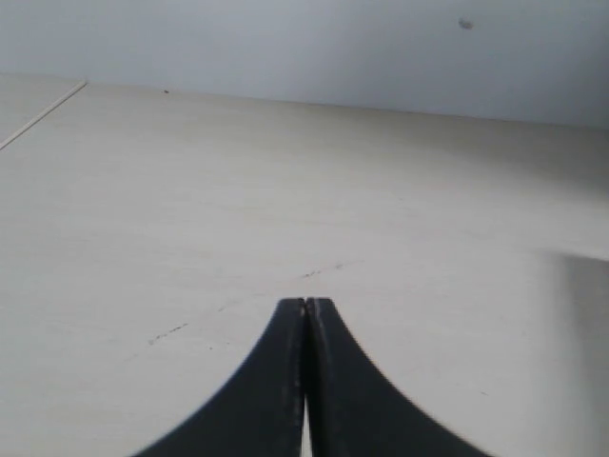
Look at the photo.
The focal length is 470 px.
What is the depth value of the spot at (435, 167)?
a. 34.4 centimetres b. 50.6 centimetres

b

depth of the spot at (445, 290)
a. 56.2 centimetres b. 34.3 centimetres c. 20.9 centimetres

b

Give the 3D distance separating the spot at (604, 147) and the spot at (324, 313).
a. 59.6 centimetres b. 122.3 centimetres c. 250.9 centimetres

a

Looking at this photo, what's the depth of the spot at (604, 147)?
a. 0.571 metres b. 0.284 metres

a

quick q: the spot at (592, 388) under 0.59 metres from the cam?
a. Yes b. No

a

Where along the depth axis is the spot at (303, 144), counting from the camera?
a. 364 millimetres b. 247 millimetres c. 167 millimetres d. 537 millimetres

d

